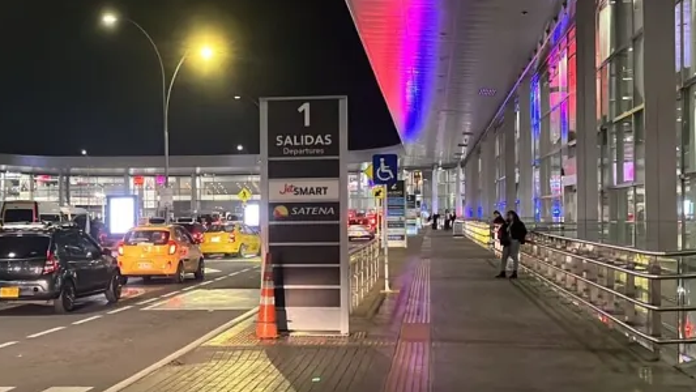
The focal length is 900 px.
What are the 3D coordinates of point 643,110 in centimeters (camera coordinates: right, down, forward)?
(593, -173, 1909)

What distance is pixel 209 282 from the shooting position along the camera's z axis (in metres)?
24.9

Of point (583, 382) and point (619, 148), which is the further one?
point (619, 148)

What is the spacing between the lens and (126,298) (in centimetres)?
2048

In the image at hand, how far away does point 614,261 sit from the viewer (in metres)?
14.3

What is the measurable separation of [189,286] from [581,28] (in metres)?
12.7

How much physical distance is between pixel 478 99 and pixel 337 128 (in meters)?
32.9

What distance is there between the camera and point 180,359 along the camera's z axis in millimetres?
11180

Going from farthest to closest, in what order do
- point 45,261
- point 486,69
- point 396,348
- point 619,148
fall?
point 486,69
point 619,148
point 45,261
point 396,348

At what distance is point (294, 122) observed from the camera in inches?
532

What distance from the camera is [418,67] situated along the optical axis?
3529 cm

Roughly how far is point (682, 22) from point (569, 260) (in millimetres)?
5109

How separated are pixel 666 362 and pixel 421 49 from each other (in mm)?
22257

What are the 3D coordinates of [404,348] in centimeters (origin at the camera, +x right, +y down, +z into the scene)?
(71, 198, 1188)

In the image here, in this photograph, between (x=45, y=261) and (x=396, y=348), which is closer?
(x=396, y=348)

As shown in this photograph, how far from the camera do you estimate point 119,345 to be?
42.5ft

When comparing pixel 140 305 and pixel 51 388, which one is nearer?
pixel 51 388

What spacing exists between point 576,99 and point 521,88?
16111 mm

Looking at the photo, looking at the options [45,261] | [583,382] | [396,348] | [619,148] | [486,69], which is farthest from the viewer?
[486,69]

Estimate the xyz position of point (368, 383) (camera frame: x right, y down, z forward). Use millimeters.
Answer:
(210, 1973, 9568)

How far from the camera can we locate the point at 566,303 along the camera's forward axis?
683 inches

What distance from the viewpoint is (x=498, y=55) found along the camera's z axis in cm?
3382

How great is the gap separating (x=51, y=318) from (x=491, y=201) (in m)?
47.6
